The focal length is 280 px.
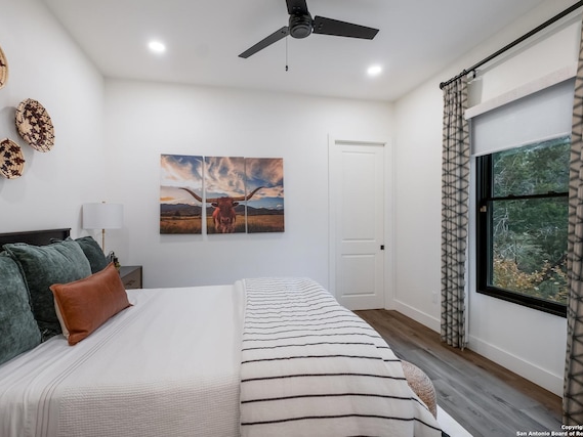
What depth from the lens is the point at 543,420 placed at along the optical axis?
1.84 meters

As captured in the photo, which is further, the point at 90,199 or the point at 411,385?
the point at 90,199

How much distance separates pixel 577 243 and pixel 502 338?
3.78ft

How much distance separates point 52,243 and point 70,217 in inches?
19.5

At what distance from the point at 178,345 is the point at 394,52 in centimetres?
307

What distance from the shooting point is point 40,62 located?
6.41ft

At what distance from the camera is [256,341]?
1.24 metres

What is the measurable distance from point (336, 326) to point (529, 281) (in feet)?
6.61

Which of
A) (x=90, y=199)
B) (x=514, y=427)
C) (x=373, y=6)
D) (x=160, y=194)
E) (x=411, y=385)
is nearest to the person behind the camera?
(x=411, y=385)

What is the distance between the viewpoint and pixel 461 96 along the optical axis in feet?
9.05

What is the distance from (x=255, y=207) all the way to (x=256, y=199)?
0.10 metres

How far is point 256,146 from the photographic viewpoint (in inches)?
138

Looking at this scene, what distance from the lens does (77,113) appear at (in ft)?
8.08

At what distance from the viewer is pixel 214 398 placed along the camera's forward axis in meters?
1.01

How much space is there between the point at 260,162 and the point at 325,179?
2.91 ft

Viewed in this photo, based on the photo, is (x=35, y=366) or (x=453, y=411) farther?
(x=453, y=411)

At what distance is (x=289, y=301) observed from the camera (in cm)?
184

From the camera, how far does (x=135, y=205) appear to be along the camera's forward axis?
3.16 metres

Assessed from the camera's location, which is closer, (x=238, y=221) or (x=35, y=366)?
(x=35, y=366)

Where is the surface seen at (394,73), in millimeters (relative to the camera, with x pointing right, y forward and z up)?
(1136, 3160, 1614)

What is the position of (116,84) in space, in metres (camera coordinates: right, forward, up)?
(-2.03, 3.10, 1.55)

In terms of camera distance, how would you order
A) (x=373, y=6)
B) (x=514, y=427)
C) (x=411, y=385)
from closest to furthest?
(x=411, y=385)
(x=514, y=427)
(x=373, y=6)

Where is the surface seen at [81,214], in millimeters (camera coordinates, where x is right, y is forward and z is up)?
(-1983, 2517, 39)
